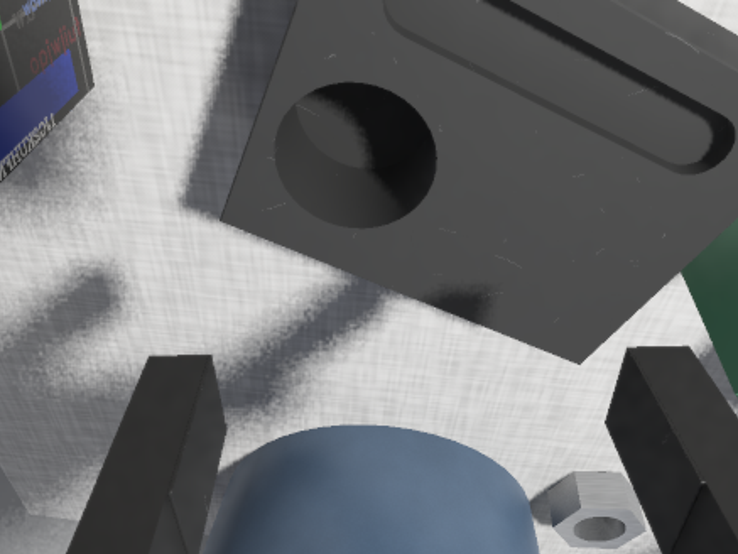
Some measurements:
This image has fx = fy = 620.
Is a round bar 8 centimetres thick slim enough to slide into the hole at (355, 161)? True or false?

false

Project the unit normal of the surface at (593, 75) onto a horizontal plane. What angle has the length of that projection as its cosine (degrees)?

90

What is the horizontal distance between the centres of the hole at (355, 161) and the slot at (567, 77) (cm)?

5

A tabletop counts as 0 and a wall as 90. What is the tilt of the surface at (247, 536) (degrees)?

87

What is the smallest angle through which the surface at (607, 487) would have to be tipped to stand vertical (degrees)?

0

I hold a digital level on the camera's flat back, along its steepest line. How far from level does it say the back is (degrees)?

40

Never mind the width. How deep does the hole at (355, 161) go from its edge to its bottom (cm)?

3

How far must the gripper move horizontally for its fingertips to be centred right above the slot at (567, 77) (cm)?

5

